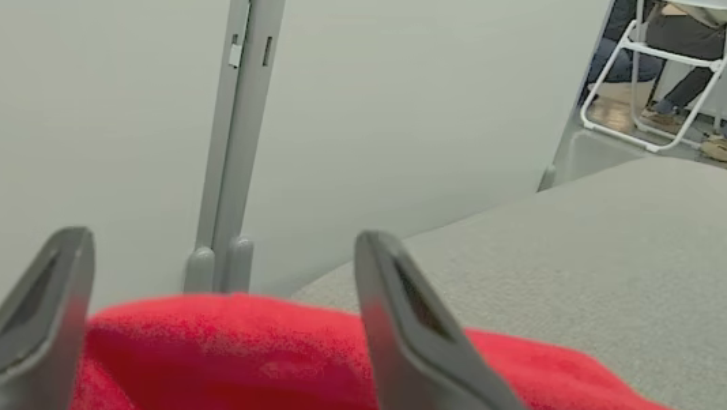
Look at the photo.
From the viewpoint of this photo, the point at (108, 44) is 60 cm away.
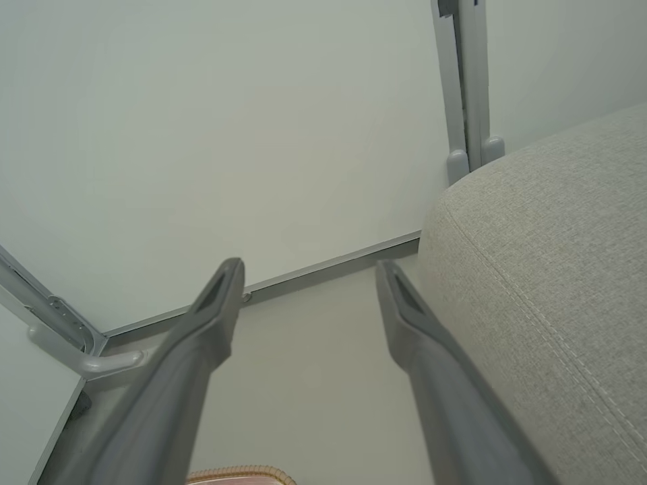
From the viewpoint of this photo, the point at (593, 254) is 25 cm away.
